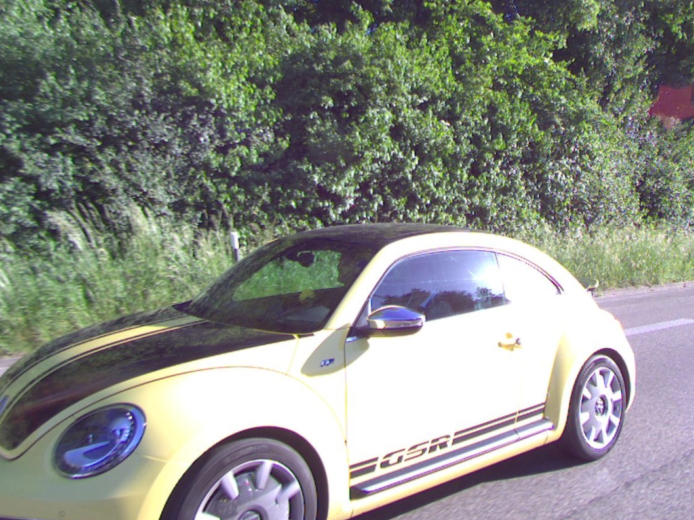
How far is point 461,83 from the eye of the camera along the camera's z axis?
47.0ft

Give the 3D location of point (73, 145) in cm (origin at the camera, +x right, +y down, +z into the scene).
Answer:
(-419, -170, 1021)

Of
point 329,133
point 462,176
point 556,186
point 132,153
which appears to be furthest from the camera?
point 556,186

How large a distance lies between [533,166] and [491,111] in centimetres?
170

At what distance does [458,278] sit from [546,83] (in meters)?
14.9

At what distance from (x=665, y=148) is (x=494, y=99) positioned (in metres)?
9.81

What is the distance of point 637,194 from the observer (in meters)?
19.9

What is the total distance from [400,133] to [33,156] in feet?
23.2

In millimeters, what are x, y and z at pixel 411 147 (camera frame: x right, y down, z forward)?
(1378, -2322, 13733)

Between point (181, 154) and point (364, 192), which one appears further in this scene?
point (364, 192)

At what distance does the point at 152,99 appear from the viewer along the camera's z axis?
10948 mm

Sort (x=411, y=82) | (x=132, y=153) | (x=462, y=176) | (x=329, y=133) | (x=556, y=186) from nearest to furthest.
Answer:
(x=132, y=153) → (x=329, y=133) → (x=411, y=82) → (x=462, y=176) → (x=556, y=186)

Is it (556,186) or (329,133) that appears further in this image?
(556,186)

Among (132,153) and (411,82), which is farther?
(411,82)

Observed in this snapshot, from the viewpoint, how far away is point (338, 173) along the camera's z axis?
12.2m

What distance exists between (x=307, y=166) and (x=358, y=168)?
143cm

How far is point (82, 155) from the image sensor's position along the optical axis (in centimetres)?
1030

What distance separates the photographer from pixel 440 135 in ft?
45.7

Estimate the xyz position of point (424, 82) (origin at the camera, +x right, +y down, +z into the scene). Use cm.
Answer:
(173, -375, 1403)

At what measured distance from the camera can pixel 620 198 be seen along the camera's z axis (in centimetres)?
1944

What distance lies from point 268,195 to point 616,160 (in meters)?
12.6

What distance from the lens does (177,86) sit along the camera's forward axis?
36.8ft

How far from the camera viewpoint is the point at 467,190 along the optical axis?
14.7 metres
